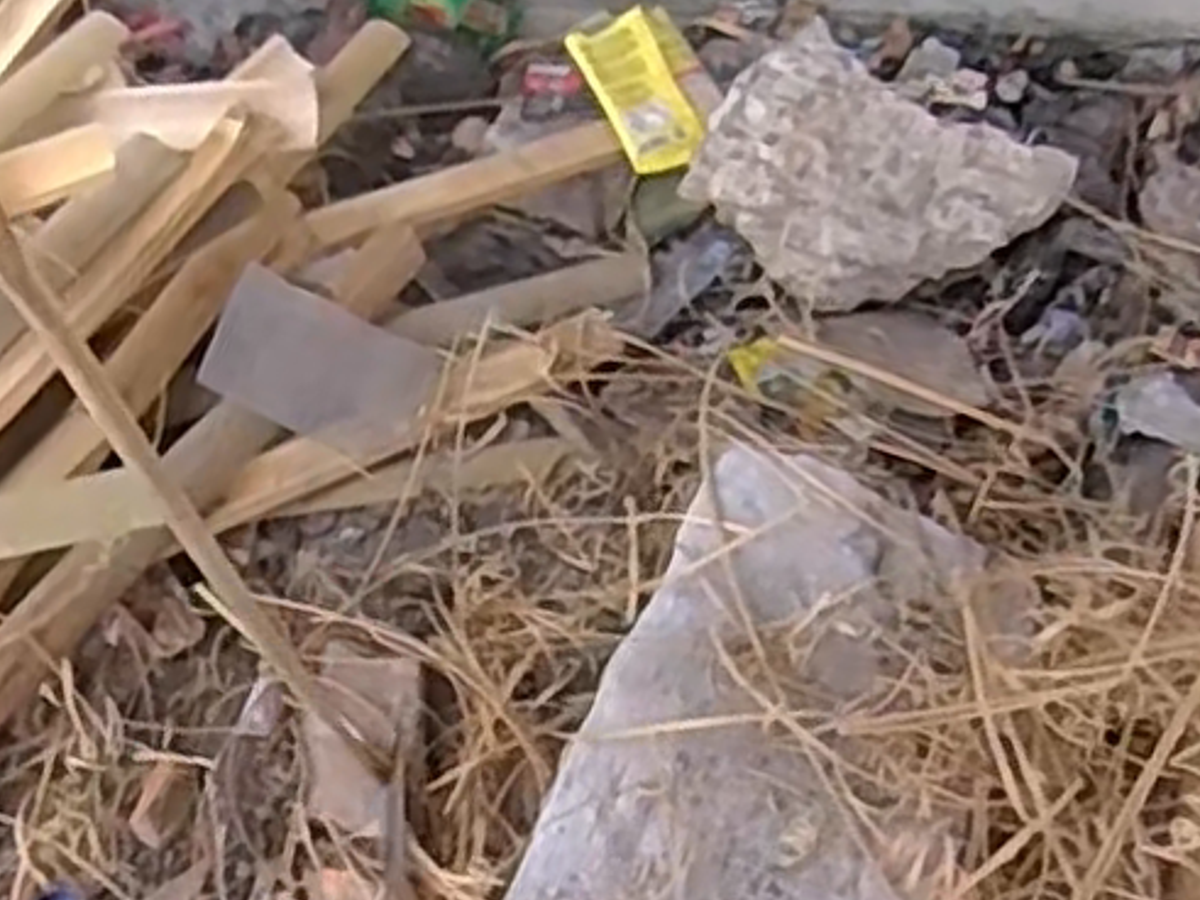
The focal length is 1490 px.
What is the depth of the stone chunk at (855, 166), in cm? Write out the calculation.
Opposite edges: (740, 73), (1033, 231)
Actual size: about 23.0 cm
Apparent size = sqrt((1033 - 740)^2 + (231 - 73)^2) = 333 px
Depth = focal length * actual size / apparent size = 1490 * 23.0 / 333 = 102.9 cm
